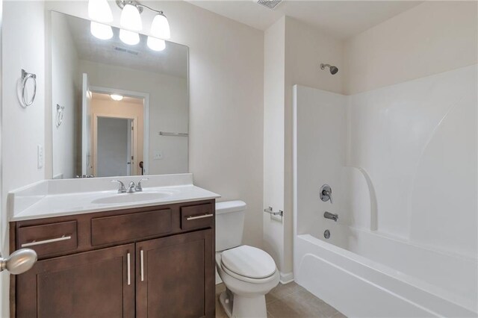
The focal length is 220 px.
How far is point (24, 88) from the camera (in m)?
1.070
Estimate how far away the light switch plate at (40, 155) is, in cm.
130.4
